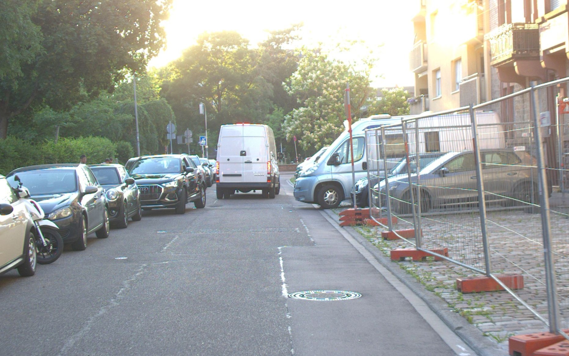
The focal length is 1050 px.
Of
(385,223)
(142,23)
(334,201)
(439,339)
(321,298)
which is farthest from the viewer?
(142,23)

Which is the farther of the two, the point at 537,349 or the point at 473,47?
the point at 473,47

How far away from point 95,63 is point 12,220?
25.2 metres

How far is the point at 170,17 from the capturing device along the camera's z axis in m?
38.6

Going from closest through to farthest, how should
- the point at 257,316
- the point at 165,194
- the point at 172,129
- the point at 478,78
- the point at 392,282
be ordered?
1. the point at 257,316
2. the point at 392,282
3. the point at 165,194
4. the point at 478,78
5. the point at 172,129

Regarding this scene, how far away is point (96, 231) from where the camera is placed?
1808cm

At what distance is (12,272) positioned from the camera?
12.6 m

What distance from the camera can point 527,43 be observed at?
103 ft

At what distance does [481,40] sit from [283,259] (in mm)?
26150

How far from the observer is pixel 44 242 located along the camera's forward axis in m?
15.6

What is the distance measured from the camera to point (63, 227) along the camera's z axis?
1578 cm

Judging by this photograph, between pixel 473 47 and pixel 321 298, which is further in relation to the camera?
pixel 473 47

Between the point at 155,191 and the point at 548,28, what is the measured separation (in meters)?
11.9

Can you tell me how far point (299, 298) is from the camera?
11.5m

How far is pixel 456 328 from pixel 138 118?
54573 millimetres

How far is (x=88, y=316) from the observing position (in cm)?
1023

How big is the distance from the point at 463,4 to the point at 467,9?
6152mm

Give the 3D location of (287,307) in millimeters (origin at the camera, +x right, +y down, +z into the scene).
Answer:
(28, 1308, 10667)

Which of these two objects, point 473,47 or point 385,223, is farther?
point 473,47

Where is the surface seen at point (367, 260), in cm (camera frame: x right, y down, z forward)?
(125, 122, 1566)

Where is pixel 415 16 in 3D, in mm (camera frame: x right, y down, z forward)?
(7141, -8698, 56895)

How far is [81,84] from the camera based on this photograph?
37.1 m

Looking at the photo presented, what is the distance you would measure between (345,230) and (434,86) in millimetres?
36756
